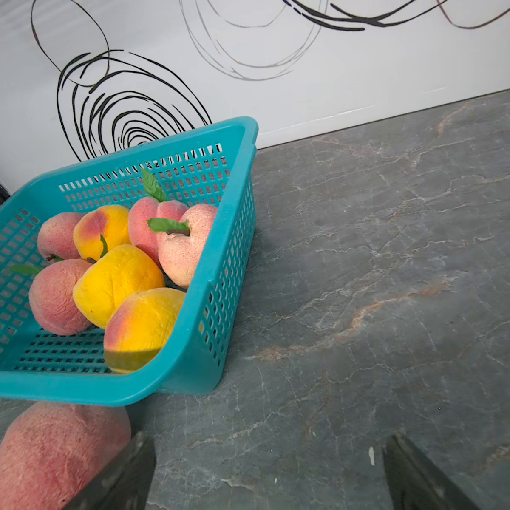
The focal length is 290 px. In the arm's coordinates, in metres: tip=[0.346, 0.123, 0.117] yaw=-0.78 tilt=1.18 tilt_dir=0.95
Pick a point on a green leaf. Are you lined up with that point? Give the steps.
Green leaf: pixel (152, 186)
Where the gripper would land, going straight down: (335, 458)
Error right in the image ≈ -0.159 m
Error up in the image ≈ 0.234 m
Image right, in the arm's axes = (cos(yaw), sin(yaw)) = (cos(-0.78), sin(-0.78)) = (0.711, -0.703)
Image up, in the arm's axes = (-sin(yaw), cos(yaw)) = (0.703, 0.711)
Move = error right * image right + error up * image up = -0.159 * (0.711, -0.703) + 0.234 * (0.703, 0.711) = (0.051, 0.278) m
New position = tip + move = (0.346, 0.123) + (0.051, 0.278) = (0.397, 0.401) m
Distance to move = sqrt(0.051^2 + 0.278^2) = 0.283 m
Lined up (within 0.02 m)? 0.283 >= 0.02, so no
